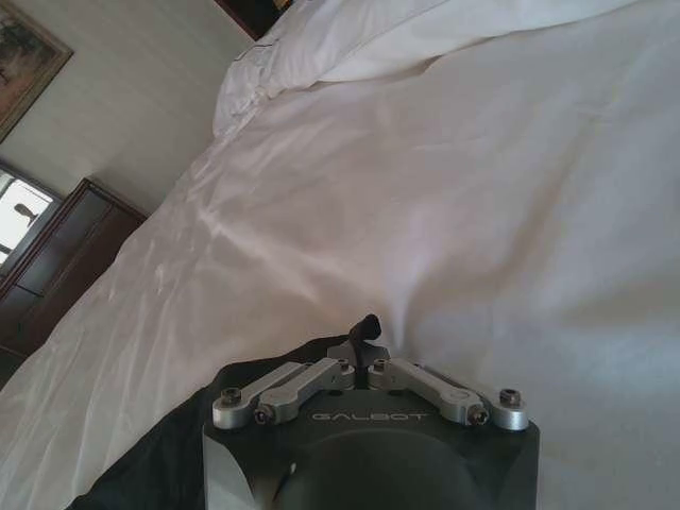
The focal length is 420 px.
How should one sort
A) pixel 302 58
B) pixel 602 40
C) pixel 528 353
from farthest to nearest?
1. pixel 302 58
2. pixel 602 40
3. pixel 528 353

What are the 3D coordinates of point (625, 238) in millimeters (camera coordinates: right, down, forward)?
(102, -7, 145)

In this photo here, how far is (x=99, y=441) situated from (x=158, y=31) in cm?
320.0

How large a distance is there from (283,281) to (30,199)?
314.8cm

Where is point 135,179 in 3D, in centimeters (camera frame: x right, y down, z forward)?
(-145.8, -57.9, 302.0)

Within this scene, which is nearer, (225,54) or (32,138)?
(32,138)

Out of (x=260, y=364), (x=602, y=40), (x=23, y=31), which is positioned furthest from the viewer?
(x=23, y=31)

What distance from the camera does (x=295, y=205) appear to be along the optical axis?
0.382 metres

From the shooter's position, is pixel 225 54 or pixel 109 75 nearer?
pixel 109 75

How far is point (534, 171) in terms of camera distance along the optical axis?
0.625ft

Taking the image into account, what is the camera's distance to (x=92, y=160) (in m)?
2.881

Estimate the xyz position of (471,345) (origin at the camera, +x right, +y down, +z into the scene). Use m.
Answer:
(0.055, 0.035, 0.167)

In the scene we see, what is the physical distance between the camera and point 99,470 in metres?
0.379

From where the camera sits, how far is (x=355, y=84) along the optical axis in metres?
0.477

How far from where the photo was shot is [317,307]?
0.885 feet

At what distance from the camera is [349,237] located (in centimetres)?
27.8

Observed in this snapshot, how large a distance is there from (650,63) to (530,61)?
0.072m

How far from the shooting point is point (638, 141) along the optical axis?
162mm

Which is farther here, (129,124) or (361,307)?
(129,124)

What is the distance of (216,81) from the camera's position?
3.107 m

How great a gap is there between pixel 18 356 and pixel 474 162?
3119 mm

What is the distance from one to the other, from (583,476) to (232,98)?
1.302 meters

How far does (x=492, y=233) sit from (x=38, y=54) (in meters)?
3.374
